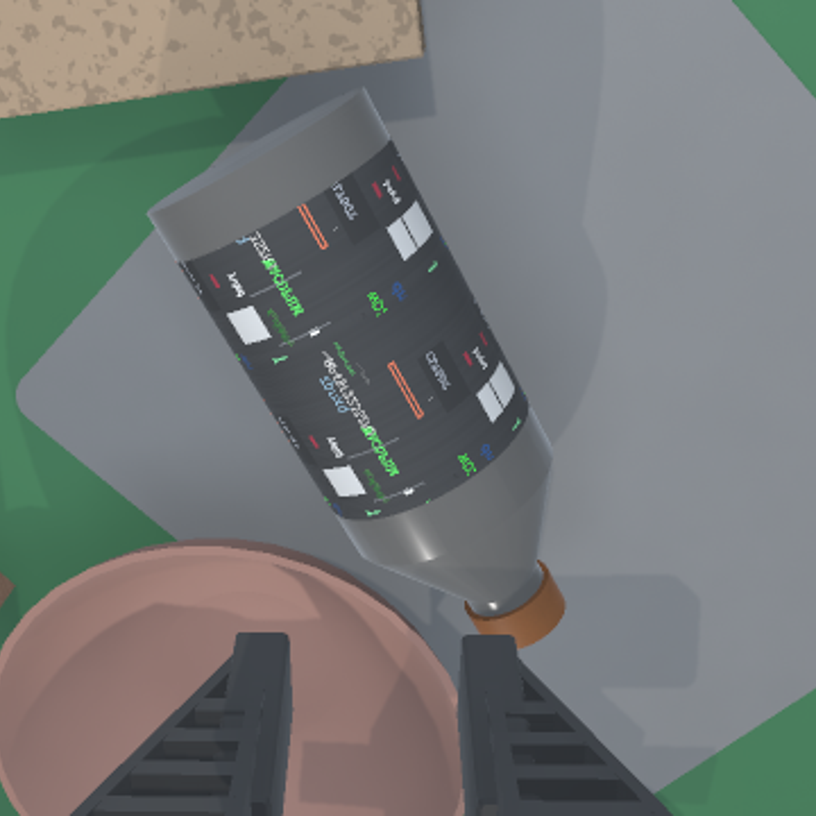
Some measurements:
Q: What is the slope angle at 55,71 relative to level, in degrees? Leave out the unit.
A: 0
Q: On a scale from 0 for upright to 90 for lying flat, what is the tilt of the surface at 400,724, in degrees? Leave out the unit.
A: 46
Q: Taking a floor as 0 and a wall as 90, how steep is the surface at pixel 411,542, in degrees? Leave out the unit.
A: 16
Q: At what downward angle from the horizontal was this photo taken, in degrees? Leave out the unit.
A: 66
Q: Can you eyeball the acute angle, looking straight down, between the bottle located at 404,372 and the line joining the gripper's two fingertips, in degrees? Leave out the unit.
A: 61
